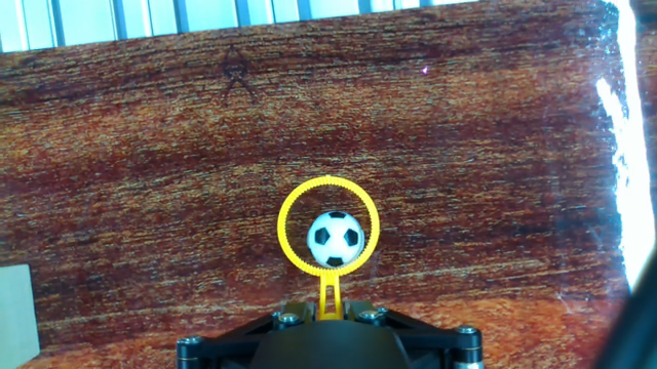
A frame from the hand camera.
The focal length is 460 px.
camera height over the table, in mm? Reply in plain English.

The lens's height over the table is 303 mm.

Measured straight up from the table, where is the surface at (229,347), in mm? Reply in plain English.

Relative to the table, the height of the surface at (229,347) is 179 mm.

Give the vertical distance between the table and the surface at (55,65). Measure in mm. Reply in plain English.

Relative to the table, the height of the surface at (55,65) is 0 mm.

